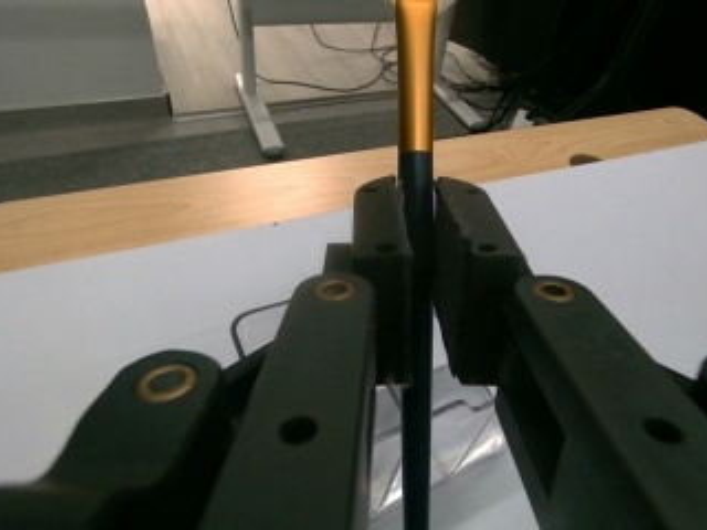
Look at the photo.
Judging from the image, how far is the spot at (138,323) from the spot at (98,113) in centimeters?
154 cm.

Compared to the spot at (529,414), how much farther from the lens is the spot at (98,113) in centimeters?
149 cm.

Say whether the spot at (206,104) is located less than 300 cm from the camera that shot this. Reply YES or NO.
YES.

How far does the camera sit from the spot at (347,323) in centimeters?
7 cm.

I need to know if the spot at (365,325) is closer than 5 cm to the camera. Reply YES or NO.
NO.

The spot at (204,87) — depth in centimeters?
181 cm.

